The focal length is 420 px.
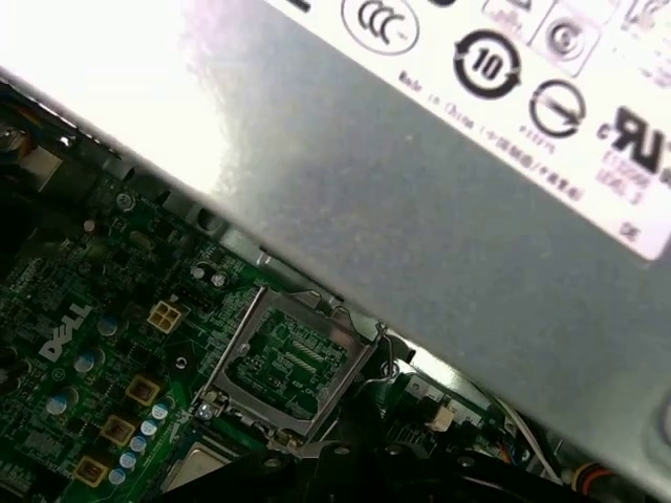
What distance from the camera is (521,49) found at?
4.0 cm

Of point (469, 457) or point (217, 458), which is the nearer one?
point (469, 457)

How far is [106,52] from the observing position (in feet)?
0.119

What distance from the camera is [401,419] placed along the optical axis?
0.178 metres

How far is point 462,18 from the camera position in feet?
0.130

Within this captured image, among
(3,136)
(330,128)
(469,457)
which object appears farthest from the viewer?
(3,136)

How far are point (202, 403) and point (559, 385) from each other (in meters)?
0.159

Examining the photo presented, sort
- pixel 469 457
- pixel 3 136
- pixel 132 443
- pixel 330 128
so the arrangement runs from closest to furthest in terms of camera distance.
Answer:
pixel 330 128 → pixel 469 457 → pixel 3 136 → pixel 132 443

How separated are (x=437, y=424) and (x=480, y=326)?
0.463 feet

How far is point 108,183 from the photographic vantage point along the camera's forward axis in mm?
173

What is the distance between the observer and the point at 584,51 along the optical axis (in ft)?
0.134

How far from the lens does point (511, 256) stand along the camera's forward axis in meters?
0.040

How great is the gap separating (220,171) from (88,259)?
0.531ft

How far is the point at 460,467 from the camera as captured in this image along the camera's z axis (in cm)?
9.1

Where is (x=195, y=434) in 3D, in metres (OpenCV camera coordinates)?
(-0.058, 0.073, 0.169)

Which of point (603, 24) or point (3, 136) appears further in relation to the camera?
point (3, 136)

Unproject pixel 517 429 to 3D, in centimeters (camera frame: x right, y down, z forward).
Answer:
(8.1, 7.7, 18.4)

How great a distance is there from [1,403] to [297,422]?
119mm

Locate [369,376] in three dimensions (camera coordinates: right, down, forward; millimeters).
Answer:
(15, 52, 179)

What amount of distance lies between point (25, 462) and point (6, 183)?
0.112 meters

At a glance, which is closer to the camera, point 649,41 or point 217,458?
point 649,41

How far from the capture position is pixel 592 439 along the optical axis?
4.0cm

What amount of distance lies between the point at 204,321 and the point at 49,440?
0.255 feet
